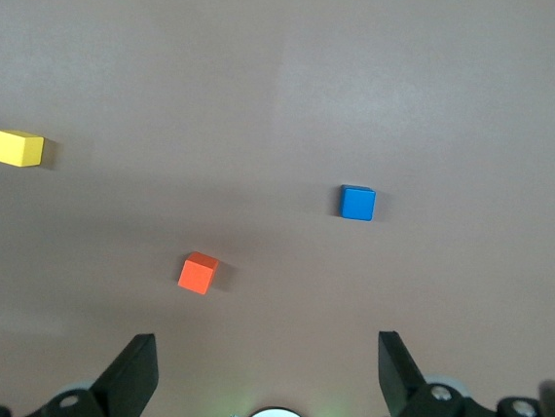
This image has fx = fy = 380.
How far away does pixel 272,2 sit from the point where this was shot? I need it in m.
0.599 metres

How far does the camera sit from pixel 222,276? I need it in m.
0.695 metres

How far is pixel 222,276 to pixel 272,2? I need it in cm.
47.5 centimetres

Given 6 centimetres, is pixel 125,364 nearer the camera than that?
nope

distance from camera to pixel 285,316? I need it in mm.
703 millimetres

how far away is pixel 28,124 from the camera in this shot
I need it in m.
0.660 metres

